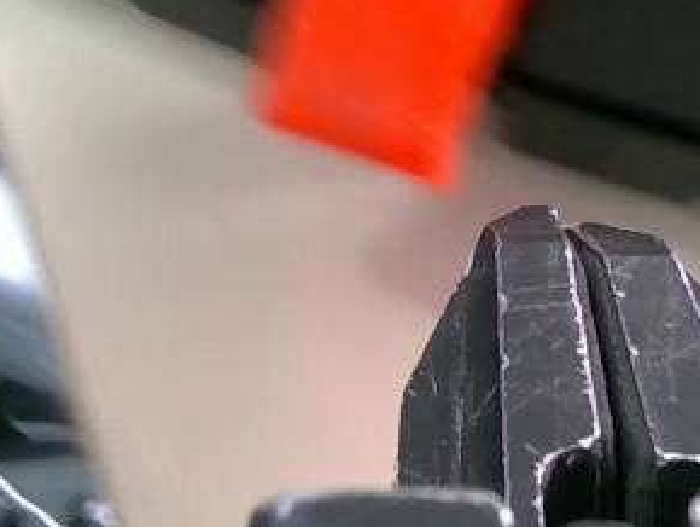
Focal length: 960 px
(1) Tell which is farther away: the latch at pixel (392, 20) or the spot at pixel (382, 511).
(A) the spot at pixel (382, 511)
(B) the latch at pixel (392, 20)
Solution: (B)
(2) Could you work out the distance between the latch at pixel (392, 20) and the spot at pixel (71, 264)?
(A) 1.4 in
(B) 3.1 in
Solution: (B)
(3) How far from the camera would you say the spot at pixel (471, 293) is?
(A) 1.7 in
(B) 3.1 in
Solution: (B)
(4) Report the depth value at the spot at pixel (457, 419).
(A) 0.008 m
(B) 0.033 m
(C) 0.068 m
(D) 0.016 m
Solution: (C)
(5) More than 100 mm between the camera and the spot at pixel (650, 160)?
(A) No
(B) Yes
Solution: (B)
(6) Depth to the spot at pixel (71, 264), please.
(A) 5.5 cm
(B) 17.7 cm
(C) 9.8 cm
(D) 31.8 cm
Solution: (B)
